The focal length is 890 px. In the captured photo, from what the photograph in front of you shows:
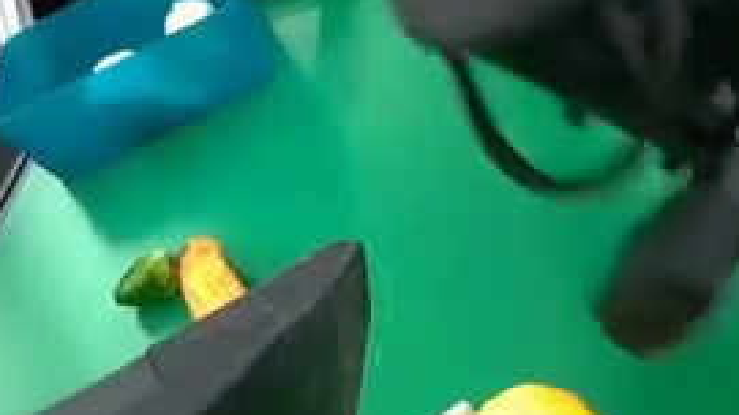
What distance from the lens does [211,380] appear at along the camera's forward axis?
7.5cm

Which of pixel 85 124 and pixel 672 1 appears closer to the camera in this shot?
pixel 672 1

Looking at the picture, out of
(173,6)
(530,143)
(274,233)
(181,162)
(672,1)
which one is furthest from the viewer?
(173,6)

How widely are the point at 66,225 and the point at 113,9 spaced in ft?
0.591

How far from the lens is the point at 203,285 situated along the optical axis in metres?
0.465

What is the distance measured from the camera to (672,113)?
11.46 inches

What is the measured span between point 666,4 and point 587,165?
0.566 ft

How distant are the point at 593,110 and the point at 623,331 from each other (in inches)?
3.12

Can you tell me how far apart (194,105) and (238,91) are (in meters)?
0.031

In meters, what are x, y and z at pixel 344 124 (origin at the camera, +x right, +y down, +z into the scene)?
(-0.013, -0.053, 0.564)

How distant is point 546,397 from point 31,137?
446 millimetres

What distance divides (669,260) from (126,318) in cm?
35.1

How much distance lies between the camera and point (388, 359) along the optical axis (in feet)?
1.381

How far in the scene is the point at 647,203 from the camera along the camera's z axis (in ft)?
1.350

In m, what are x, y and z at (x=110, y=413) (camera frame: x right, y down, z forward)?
(-0.019, 0.015, 0.071)

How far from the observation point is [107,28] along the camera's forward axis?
70.9 cm

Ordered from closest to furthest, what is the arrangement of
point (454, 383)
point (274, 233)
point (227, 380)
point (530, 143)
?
point (227, 380) < point (454, 383) < point (530, 143) < point (274, 233)

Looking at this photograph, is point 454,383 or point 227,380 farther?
point 454,383

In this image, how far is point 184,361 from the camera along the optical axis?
0.079 m

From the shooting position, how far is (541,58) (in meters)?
0.299

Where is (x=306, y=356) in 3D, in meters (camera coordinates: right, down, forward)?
(-0.006, 0.014, 0.089)

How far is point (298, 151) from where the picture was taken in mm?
564

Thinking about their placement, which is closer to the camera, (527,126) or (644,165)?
(644,165)
